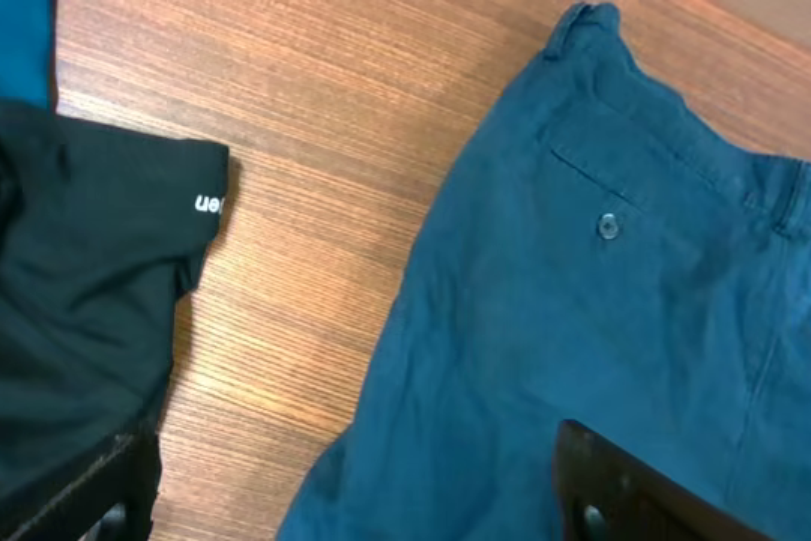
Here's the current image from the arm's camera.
A hand reaching in from which edge of the photo is more likely to knock the cloth @ (618, 301), left or right?
right
Should the camera pan right to bring the cloth @ (618, 301) to the centre of the shot?
yes
